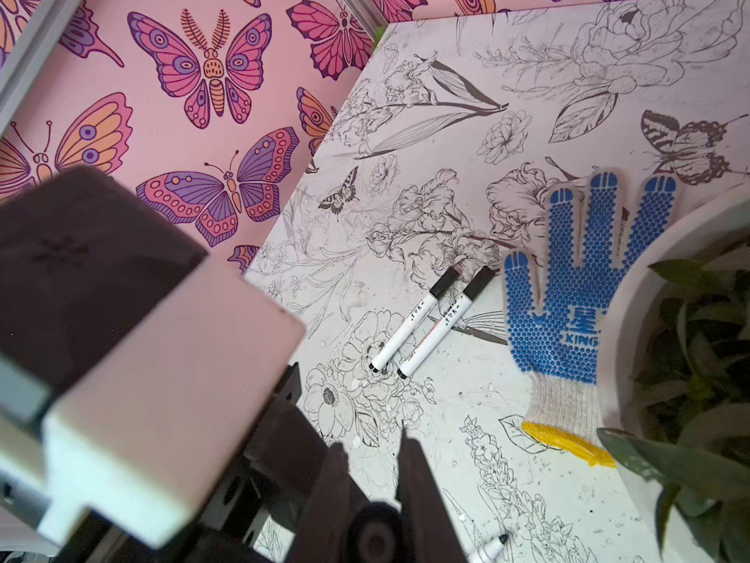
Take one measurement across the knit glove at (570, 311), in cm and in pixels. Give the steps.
Physical size ≈ 22.1 cm
Opposite edges: (540, 440), (603, 171)
Size in pixels = √((603 - 540)² + (440 - 171)²) = 276 px
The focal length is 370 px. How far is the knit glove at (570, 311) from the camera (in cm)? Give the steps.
Depth = focal length · physical size / size in pixels = 370 · 22.1 / 276 = 29.6 cm
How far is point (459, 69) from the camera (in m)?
0.509
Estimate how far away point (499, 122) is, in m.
0.431
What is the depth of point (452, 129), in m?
0.476
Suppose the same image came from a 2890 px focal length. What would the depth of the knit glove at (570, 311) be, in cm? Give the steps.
Depth = focal length · physical size / size in pixels = 2890 · 22.1 / 276 = 231.4 cm
